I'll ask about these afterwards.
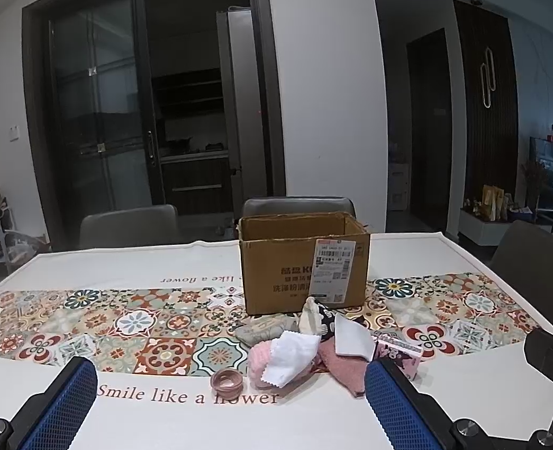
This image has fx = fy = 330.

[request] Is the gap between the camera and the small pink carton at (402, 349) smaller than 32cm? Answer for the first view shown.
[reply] No
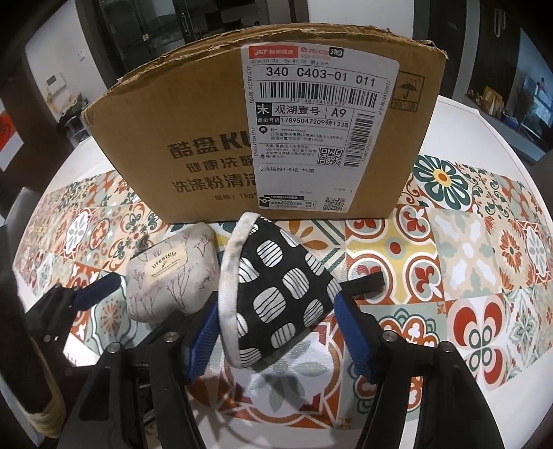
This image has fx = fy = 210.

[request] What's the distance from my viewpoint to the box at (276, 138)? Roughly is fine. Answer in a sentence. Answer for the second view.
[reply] Relative to the camera, the box at (276, 138) sits at a depth of 11cm.
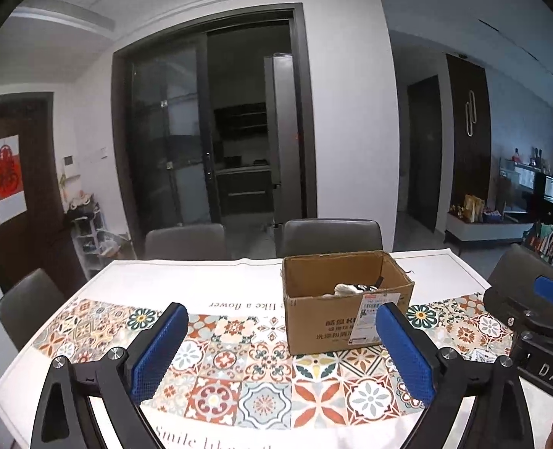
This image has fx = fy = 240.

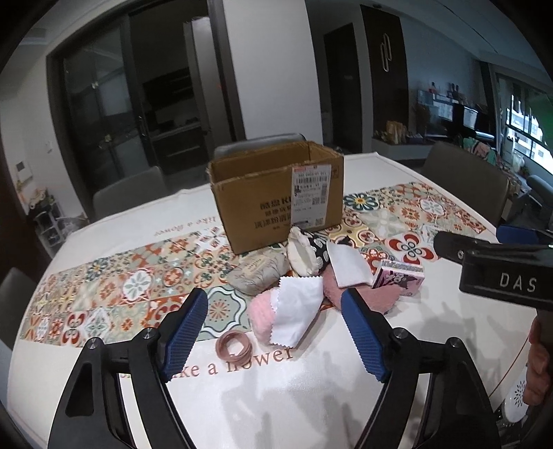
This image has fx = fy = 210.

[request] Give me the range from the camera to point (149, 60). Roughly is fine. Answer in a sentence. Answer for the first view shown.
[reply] Relative to the camera, point (149, 60) sits at a depth of 162cm.
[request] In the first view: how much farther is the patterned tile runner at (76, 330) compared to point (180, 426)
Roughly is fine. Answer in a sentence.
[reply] The patterned tile runner at (76, 330) is farther from the camera than point (180, 426) by 19cm.
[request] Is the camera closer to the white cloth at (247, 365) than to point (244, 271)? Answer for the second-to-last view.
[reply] Yes
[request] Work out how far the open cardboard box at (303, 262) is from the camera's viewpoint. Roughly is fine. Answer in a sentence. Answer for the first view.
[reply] Seen from the camera, the open cardboard box at (303, 262) lies at a depth of 57cm.
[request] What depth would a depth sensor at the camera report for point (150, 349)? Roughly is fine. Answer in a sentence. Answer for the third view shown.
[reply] The scene depth at point (150, 349) is 7cm.
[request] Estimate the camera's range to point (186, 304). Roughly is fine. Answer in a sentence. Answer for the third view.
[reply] Point (186, 304) has a depth from the camera of 59cm.
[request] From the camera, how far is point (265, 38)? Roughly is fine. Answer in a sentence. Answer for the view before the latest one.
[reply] The range from the camera to point (265, 38) is 231cm.
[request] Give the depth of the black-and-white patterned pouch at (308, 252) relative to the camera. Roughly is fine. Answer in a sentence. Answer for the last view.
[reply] The black-and-white patterned pouch at (308, 252) has a depth from the camera of 31cm.
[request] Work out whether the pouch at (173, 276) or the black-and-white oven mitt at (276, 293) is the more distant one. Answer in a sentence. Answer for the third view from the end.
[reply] Out of the pouch at (173, 276) and the black-and-white oven mitt at (276, 293), the one further from the camera is the pouch.
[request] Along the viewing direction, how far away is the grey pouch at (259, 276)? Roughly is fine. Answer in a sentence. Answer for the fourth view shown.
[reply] Measured from the camera, the grey pouch at (259, 276) is 31cm away.
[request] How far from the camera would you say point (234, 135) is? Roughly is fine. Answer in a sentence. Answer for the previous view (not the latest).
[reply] The camera's distance to point (234, 135) comes out to 353cm.
